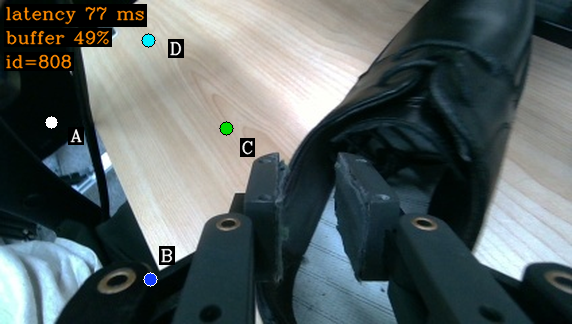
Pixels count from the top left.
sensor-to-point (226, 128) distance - 27.3 centimetres.
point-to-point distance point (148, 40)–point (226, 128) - 20.5 centimetres.
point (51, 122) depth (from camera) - 116.0 centimetres.
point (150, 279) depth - 5.7 centimetres.
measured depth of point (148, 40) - 37.8 centimetres.
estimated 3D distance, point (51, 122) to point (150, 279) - 143.8 centimetres.
